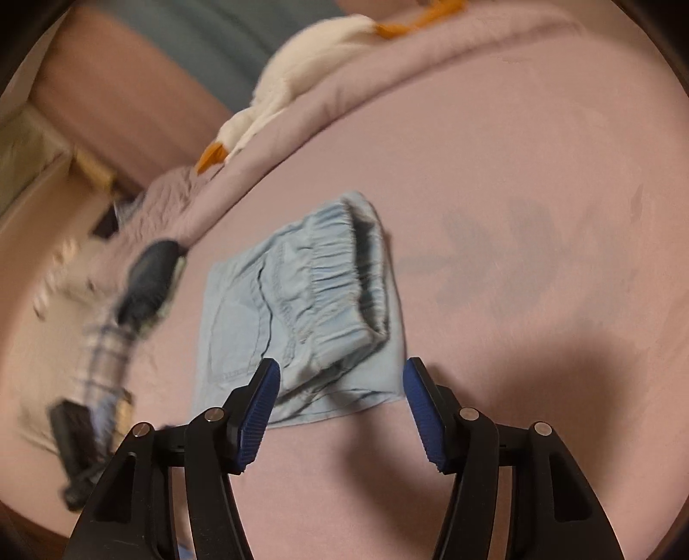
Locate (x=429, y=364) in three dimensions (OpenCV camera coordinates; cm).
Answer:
(4.3, 3.5, 12.6)

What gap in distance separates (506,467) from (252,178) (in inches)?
23.92

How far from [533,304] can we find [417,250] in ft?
0.272

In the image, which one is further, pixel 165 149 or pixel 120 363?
pixel 165 149

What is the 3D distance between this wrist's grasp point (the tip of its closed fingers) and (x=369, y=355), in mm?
19

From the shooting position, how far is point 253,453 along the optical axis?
0.235 feet

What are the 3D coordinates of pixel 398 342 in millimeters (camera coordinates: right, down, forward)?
(29, 26, 140)

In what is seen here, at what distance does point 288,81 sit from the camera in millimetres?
489

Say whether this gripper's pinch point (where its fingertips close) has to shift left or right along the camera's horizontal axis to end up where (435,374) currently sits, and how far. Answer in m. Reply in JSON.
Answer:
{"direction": "right", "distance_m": 0.044}

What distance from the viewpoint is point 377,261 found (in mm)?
169

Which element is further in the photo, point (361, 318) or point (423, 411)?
point (361, 318)

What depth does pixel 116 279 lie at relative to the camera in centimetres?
73.3

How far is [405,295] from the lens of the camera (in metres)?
0.156

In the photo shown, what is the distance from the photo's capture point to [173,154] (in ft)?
3.666

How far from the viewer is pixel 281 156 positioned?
0.481 m

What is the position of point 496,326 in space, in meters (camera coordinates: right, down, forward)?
(0.074, 0.016, 0.112)

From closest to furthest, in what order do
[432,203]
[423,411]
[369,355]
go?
1. [423,411]
2. [369,355]
3. [432,203]

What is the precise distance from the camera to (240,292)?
0.764 feet

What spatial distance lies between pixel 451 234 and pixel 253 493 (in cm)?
22.8

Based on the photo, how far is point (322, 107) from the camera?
41.4cm

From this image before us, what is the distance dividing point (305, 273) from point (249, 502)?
0.577ft

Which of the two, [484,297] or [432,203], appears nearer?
[484,297]

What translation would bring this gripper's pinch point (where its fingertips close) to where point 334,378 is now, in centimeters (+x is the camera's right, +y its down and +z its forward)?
(-0.6, 1.1, 1.4)

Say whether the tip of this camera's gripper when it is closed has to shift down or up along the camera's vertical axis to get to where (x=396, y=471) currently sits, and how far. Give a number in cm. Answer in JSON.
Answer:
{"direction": "down", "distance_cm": 5.0}

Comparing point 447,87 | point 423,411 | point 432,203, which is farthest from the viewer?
point 447,87

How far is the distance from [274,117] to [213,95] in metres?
0.852

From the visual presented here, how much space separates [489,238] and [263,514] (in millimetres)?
235
